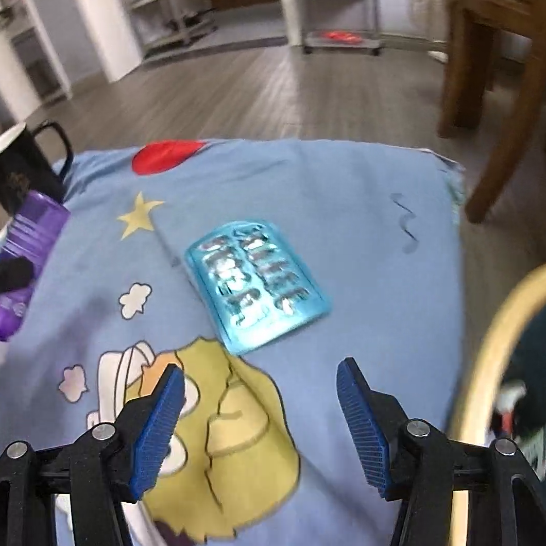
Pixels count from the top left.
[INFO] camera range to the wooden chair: 18.3 inches
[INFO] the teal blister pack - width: 2.6 inches
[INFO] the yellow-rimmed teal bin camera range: 4.8 inches
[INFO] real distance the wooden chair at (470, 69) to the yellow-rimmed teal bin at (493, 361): 28.4 inches
